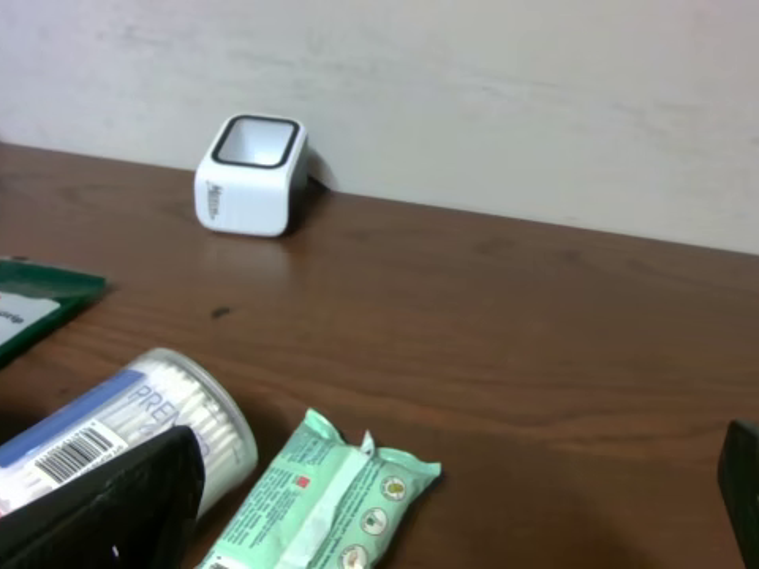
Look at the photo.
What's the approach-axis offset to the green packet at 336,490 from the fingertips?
107 millimeters ahead.

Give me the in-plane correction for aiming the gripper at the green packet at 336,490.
Adjust 56 millimeters to the left and 119 millimeters down.

